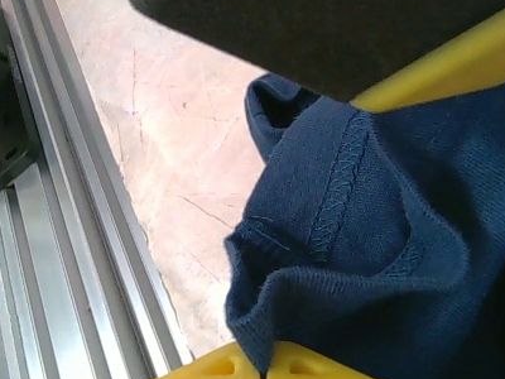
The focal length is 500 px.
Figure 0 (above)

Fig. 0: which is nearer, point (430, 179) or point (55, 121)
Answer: point (430, 179)
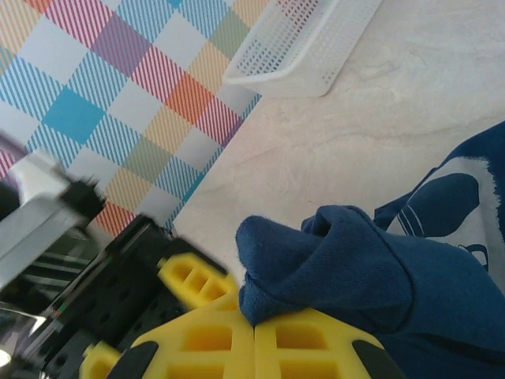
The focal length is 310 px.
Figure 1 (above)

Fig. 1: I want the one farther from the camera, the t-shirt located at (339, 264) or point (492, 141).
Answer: point (492, 141)
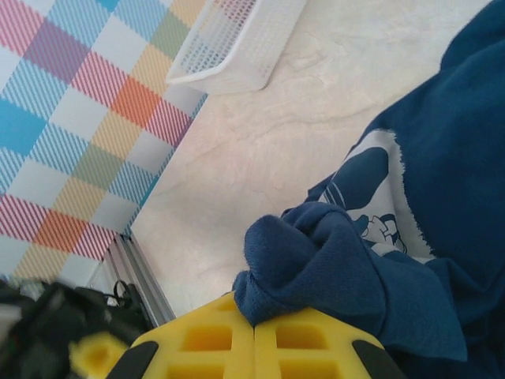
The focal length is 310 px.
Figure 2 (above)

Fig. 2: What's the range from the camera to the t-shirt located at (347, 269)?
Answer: 81 millimeters
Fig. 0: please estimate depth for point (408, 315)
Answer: 95 millimeters
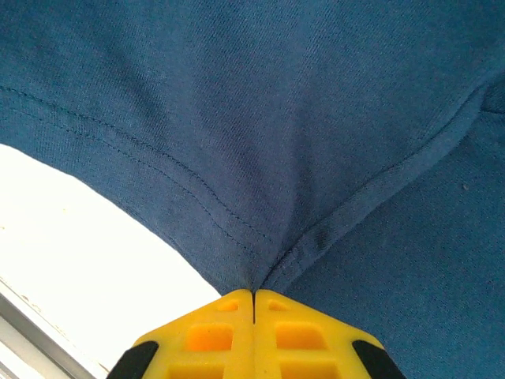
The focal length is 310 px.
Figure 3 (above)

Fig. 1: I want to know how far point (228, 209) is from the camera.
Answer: 599 millimeters
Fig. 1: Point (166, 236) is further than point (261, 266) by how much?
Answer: 119 millimeters
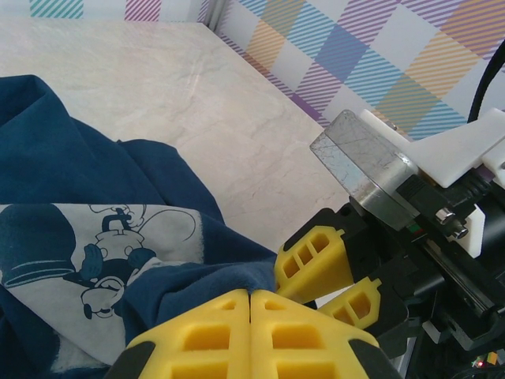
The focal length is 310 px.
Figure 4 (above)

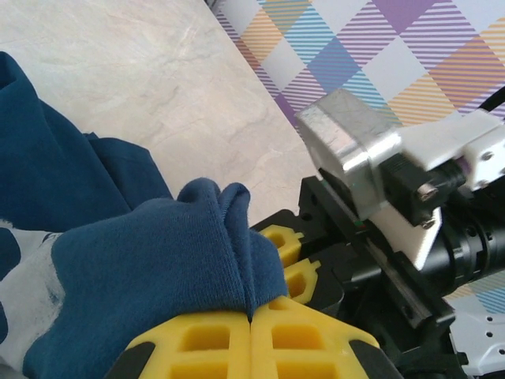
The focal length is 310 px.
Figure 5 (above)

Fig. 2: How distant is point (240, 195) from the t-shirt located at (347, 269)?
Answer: 406 millimeters
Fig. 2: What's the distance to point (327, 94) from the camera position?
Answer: 440 millimeters
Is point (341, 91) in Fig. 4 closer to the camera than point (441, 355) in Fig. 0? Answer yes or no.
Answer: no
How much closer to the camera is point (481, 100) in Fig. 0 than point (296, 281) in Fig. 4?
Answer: 78 millimeters
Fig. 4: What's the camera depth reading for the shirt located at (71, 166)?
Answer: 291 millimeters
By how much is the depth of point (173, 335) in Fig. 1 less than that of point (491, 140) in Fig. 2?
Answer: 163 millimeters
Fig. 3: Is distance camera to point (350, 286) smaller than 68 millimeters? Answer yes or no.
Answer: no
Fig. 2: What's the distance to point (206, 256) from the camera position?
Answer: 482 millimeters
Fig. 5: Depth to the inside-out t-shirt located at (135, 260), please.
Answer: 85 millimeters
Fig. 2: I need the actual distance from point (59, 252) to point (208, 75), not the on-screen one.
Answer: 547 millimeters
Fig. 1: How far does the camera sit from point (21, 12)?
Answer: 542 millimeters
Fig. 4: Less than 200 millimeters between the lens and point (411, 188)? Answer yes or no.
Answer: yes
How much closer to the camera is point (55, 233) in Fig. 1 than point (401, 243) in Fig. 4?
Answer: 23 millimeters
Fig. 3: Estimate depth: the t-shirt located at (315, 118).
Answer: 99 millimeters
